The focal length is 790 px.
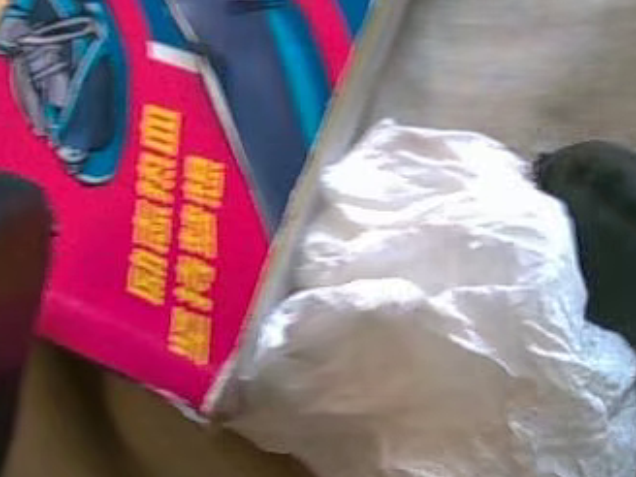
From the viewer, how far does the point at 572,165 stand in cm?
8.7

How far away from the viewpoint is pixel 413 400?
0.287 feet

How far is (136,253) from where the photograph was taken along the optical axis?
4.39 inches

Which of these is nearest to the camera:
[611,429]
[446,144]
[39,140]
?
[611,429]

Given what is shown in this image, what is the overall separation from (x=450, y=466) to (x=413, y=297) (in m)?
0.02

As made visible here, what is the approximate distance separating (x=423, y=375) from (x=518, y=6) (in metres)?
0.06

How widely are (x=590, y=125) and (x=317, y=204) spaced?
0.04 metres

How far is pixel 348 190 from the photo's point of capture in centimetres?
10.1

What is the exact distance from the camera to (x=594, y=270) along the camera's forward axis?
0.08 metres

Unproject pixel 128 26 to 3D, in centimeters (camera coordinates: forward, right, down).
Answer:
(11.9, -2.9, -3.2)

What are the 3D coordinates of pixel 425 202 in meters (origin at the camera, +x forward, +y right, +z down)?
(0.091, 0.012, -0.004)

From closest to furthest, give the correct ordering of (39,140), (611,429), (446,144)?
(611,429)
(446,144)
(39,140)

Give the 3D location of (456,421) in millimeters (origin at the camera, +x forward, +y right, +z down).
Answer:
(85, 15, 20)

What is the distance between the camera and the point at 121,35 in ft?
0.39

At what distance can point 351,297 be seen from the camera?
0.09m

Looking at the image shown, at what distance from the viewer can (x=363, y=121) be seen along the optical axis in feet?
0.35

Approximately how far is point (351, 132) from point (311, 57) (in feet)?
0.04

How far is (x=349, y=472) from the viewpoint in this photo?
9.1 cm

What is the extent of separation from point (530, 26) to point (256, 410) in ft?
0.22

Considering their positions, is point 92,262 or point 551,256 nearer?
point 551,256

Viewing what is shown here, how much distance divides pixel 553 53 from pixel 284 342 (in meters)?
0.06

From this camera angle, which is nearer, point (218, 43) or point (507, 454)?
point (507, 454)

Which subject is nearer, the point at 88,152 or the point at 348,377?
the point at 348,377
